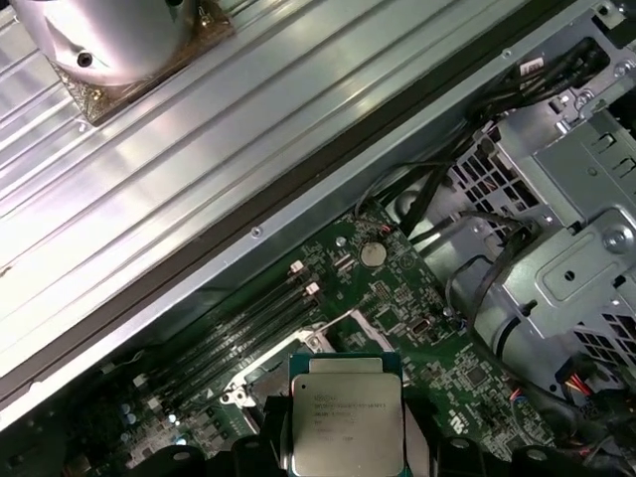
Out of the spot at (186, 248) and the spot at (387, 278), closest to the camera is the spot at (186, 248).
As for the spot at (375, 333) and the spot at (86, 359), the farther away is the spot at (375, 333).
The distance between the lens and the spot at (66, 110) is 0.37 metres.
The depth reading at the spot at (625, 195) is 0.23 metres.
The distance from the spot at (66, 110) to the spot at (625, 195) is 0.45 metres.
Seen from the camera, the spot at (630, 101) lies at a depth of 0.23 metres.
